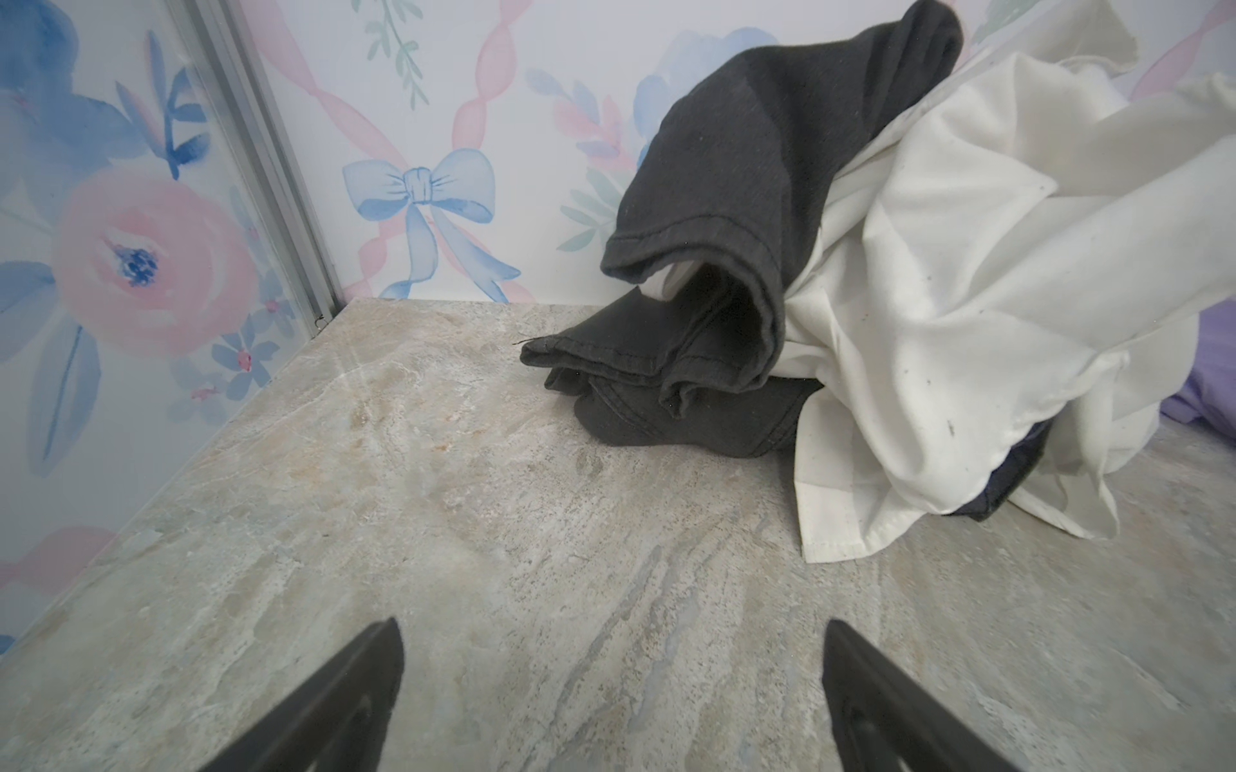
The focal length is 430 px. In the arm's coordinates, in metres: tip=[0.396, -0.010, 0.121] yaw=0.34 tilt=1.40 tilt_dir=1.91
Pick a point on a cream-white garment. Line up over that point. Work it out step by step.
Cream-white garment: at (1023, 255)
Going straight down, the gripper lands: below the picture
Gap right in the picture ≈ 0.153 m
Gap up in the picture ≈ 0.107 m
Picture right, in the arm's axes = (cos(yaw), sin(yaw)) = (cos(0.34), sin(0.34)) = (0.943, 0.333)
Picture up, in the arm's axes = (-sin(yaw), cos(yaw)) = (-0.333, 0.943)
Move = gap right × picture right + gap up × picture up = 0.153 × (0.943, 0.333) + 0.107 × (-0.333, 0.943) = (0.109, 0.152) m
Target = tip + move = (0.396, -0.010) + (0.109, 0.152) = (0.505, 0.142) m
Distance to move = √(0.109² + 0.152²) = 0.187 m
Lined up before moving (within 0.02 m)? 0.187 ≥ 0.02, so no
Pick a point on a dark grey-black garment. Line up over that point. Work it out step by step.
Dark grey-black garment: at (723, 202)
Going straight down, the gripper lands: below the picture
Gap right in the picture ≈ 0.047 m
Gap up in the picture ≈ 0.133 m
Picture right, in the arm's axes = (cos(yaw), sin(yaw)) = (cos(0.34), sin(0.34)) = (0.943, 0.333)
Picture up, in the arm's axes = (-sin(yaw), cos(yaw)) = (-0.333, 0.943)
Move = gap right × picture right + gap up × picture up = 0.047 × (0.943, 0.333) + 0.133 × (-0.333, 0.943) = (0.000, 0.141) m
Target = tip + move = (0.396, -0.010) + (0.000, 0.141) = (0.396, 0.131) m
Distance to move = √(0.000² + 0.141²) = 0.141 m
Lined up before moving (within 0.02 m)? 0.141 ≥ 0.02, so no
